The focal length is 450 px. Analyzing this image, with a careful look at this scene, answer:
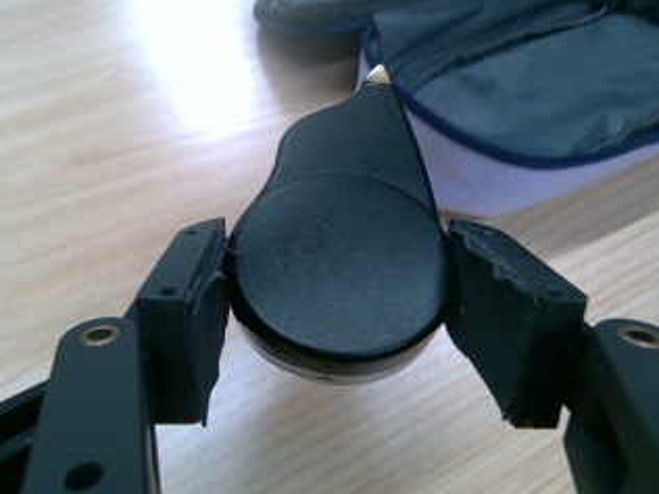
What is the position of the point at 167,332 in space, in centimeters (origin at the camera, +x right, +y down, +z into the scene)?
(-2.6, 1.4, 7.1)

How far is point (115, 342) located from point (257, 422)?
0.320 feet

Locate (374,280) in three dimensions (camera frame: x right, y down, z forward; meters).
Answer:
(0.009, 0.007, 0.094)

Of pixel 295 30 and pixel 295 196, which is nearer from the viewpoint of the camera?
pixel 295 196

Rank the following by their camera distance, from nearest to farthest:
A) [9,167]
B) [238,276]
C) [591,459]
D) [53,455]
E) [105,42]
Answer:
[53,455]
[591,459]
[238,276]
[9,167]
[105,42]

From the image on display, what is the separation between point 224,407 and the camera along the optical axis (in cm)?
15.3

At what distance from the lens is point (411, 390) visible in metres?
0.162

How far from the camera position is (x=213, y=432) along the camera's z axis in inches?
5.84

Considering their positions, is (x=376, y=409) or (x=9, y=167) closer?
(x=376, y=409)

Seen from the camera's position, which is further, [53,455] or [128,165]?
[128,165]

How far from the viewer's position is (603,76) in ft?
0.828

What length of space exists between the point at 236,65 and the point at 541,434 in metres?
0.230

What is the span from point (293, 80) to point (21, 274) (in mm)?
166

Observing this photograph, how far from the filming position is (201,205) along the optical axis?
0.654 ft

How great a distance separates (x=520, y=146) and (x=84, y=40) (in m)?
0.253

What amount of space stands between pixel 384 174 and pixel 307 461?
97 mm

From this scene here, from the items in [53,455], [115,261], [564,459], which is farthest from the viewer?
[115,261]

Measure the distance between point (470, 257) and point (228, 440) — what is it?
0.103 m

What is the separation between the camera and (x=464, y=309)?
0.095 meters

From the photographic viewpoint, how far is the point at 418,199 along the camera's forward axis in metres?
0.105

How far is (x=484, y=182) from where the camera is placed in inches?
6.78

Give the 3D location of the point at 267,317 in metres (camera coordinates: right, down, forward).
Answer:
(-0.012, 0.014, 0.089)

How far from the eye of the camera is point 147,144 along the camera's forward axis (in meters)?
0.217
